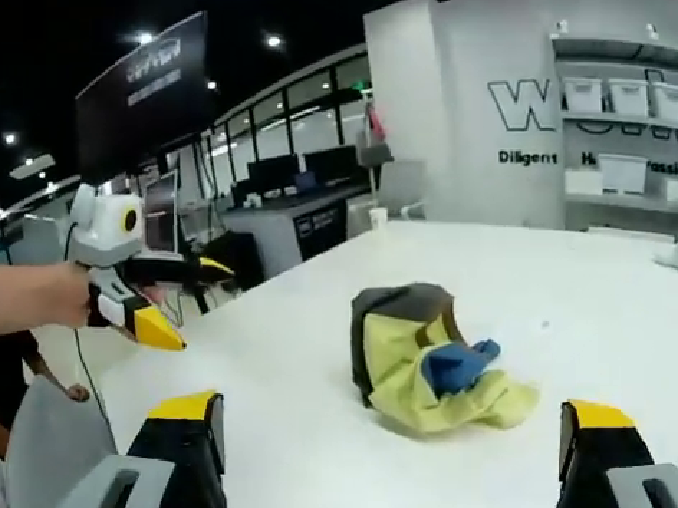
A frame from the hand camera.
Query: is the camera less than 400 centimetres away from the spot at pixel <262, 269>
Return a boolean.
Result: True
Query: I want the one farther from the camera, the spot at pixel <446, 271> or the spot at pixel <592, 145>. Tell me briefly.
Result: The spot at pixel <592, 145> is further.
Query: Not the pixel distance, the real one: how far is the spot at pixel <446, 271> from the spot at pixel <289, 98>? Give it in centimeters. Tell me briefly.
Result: Roughly 453 centimetres.
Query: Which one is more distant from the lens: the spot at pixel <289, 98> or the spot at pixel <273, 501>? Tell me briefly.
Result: The spot at pixel <289, 98> is further.
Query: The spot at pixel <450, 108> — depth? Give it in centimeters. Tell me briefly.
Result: Around 231 centimetres.
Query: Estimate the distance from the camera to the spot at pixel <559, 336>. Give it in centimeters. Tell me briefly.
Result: Roughly 38 centimetres.
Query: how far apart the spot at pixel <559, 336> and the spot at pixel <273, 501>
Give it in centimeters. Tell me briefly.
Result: approx 47 centimetres
